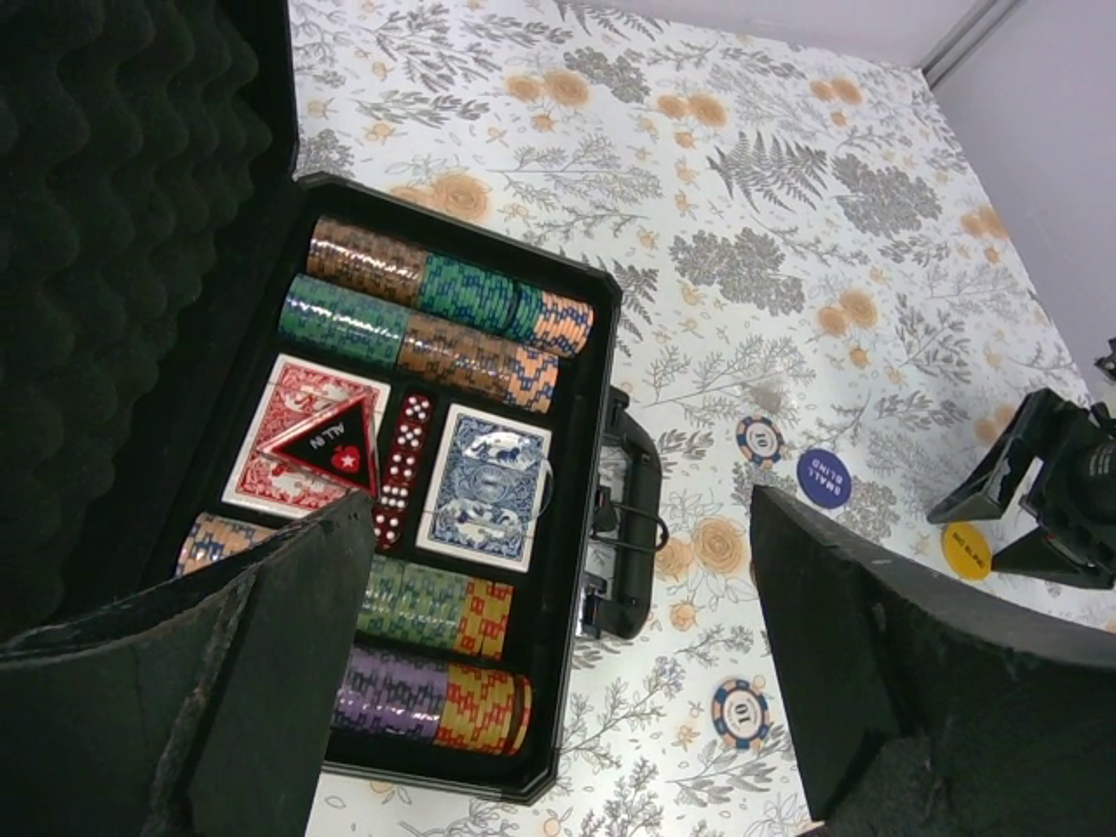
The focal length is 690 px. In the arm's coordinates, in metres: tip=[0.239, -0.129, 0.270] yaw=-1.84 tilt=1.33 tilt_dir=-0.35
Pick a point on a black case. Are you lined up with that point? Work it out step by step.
Black case: at (171, 190)
Where the gripper would land, going straight down: (409, 648)
Offset right in the picture ≈ -0.133 m
Offset up in the picture ≈ 0.171 m
Picture right, in the arm's axes = (cos(yaw), sin(yaw)) = (cos(-1.84), sin(-1.84)) = (-0.266, -0.964)
Picture up, in the arm's axes = (-sin(yaw), cos(yaw)) = (0.964, -0.266)
Move = offset right * picture right + offset up * picture up = -0.133 * (-0.266, -0.964) + 0.171 * (0.964, -0.266) = (0.200, 0.083) m
Goal = tip + move = (0.239, -0.129) + (0.200, 0.083) = (0.439, -0.046) m
Distance to move = sqrt(0.200^2 + 0.083^2) = 0.217 m
Lined up (within 0.02 m)? 0.217 >= 0.02, so no
